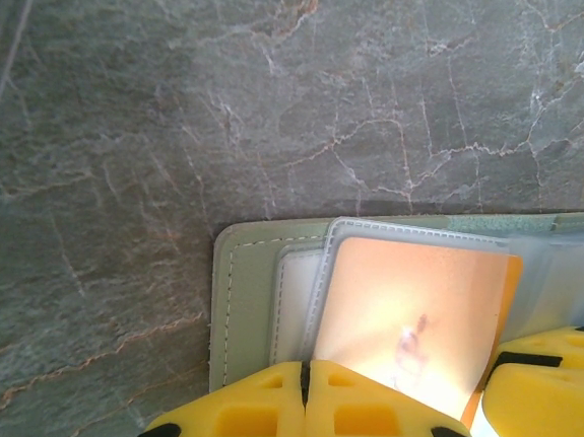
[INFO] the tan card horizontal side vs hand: right
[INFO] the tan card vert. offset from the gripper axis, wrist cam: up: 1.0 cm
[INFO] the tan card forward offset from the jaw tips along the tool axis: 1.3 cm
